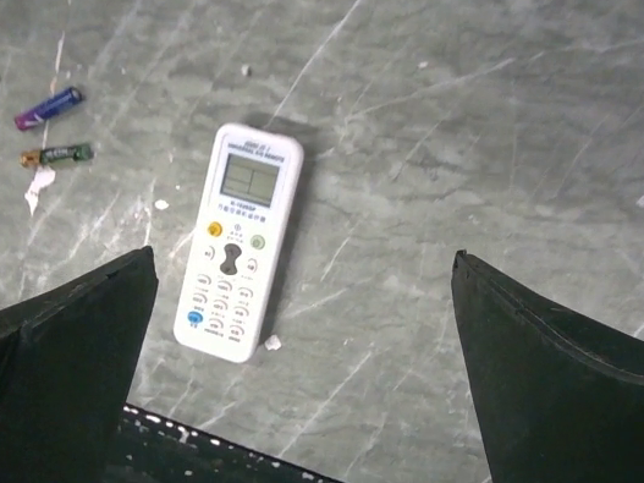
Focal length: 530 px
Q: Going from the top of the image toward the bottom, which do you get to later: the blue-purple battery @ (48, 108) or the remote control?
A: the remote control
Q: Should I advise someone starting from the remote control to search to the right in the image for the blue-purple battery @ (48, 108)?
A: no
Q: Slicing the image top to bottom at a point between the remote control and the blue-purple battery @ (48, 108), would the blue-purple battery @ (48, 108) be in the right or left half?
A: left
